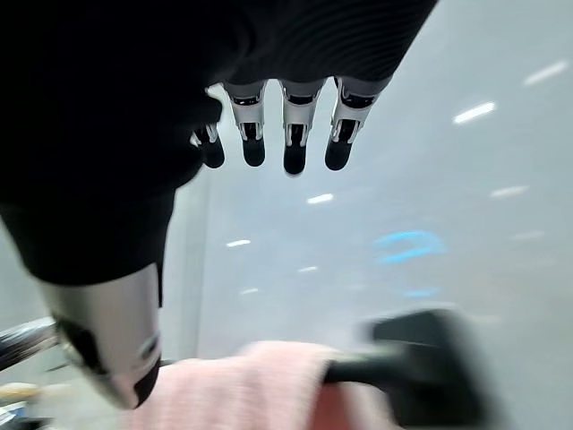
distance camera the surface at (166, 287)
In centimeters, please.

47 cm

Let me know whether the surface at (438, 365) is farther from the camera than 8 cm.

Yes

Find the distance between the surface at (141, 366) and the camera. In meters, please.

0.07 m

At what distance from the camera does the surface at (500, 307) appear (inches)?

7 in

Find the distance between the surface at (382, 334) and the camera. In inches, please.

8 in

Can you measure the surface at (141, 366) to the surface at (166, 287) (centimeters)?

43 cm

